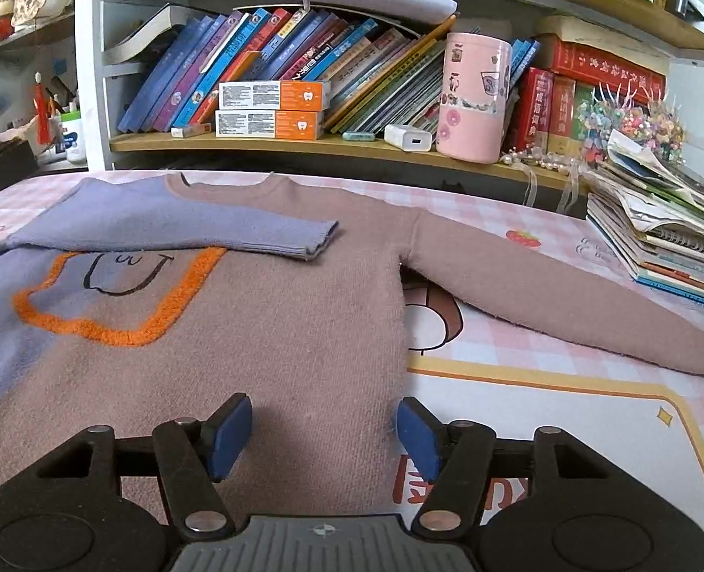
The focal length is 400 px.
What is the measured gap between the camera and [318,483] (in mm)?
117

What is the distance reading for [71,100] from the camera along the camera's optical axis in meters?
0.62

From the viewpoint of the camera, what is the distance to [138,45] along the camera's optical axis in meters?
0.45

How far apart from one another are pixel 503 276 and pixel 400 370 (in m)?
0.14

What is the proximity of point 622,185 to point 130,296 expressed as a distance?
45.1cm

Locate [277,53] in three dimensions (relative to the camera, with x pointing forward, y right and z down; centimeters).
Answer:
(49.3, -9.9, -33.5)

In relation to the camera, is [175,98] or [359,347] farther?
[175,98]

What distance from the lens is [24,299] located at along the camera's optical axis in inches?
8.00

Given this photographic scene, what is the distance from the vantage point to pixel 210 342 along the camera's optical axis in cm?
16.9

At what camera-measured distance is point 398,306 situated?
211 millimetres

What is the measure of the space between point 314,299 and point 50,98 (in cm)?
89.6

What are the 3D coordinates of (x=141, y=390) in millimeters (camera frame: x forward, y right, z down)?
(139, -84, 41)

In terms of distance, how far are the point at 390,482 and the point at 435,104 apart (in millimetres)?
501

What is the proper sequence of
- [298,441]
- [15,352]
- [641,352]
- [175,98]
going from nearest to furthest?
[298,441] < [15,352] < [641,352] < [175,98]

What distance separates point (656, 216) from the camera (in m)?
0.27

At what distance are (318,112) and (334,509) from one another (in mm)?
474

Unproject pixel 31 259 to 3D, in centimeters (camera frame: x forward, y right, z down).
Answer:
(24.8, -26.0, -2.7)

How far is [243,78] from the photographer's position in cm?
51.4

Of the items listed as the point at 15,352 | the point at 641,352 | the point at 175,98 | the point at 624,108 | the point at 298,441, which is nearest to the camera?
the point at 298,441

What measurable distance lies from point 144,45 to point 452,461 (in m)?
0.64

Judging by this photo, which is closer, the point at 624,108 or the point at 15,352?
the point at 15,352

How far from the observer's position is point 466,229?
0.31 meters
